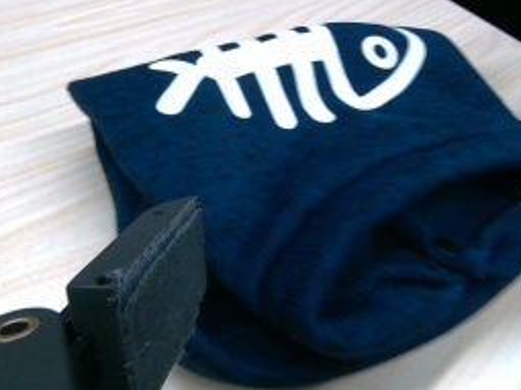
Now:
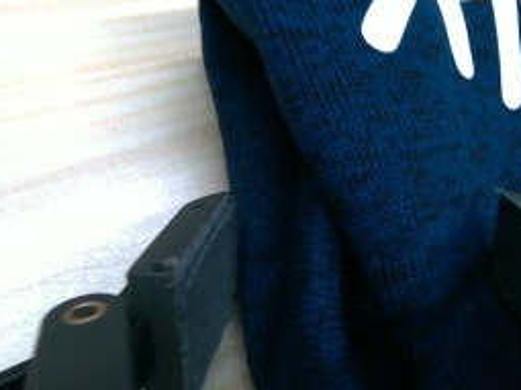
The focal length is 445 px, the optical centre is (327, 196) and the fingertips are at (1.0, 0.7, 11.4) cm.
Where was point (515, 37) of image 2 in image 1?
[279, 89]
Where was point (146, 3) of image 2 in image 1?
[59, 125]
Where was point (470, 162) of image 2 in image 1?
[244, 159]
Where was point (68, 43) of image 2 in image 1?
[9, 159]
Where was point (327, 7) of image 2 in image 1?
[137, 99]
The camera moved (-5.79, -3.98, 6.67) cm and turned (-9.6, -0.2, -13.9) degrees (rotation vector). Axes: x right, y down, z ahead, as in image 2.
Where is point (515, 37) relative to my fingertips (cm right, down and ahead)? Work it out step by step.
Match in image 1: (279, 89)
Lens distortion: small
Corrected for the turn = (279, 89) rotated by (9.6, 0.2, 13.9) degrees = (316, -2)
Disparity in x = 316 − 515 = -199 px
Pixels from centre = 316 − 327 = -11 px
Depth = (focal length × move right − pixels from centre × move ahead) / disparity = (445 × (-5.79) − (-11) × 6.67) / (-199) = (-2576.55 − (-73.37)) / (-199) = -2503.18 / (-199) = 12.6 cm
Right of the camera = (x − centre x) × depth / focal length = (515 − 327) × 12.6 / 445 = 5.3 cm
Down from the camera = (y − centre y) × depth / focal length = (37 − 196) × 12.6 / 445 = -4.5 cm
From the fingertips = (right, down, depth) − fingertips = (5.3, -4.5, 12.6) − (1.0, 0.7, 11.4) = (4.3, -5.2, 1.2) cm
Would closing now pinch that exact spot? no
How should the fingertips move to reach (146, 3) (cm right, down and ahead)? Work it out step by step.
Match in image 1: (59, 125)
Lens distortion: small
Corrected for the turn = (59, 125) rotated by (9.6, 0.2, 13.9) degrees = (82, -20)
Disparity in x = 82 − 146 = -64 px
Pixels from centre = 82 − 327 = -245 px
Depth = (focal length × move right − pixels from centre × move ahead) / disparity = (445 × (-5.79) − (-245) × 6.67) / (-64) = (-2576.55 − (-1634.15)) / (-64) = -942.4 / (-64) = 14.7 cm
Right of the camera = (x − centre x) × depth / focal length = (146 − 327) × 14.7 / 445 = -6.0 cm
Down from the camera = (y − centre y) × depth / focal length = (3 − 196) × 14.7 / 445 = -6.4 cm
From the fingertips = (right, down, depth) − fingertips = (-6.0, -6.4, 14.7) − (1.0, 0.7, 11.4) = (-7.0, -7.1, 3.3) cm
Would closing now pinch that exact spot? no
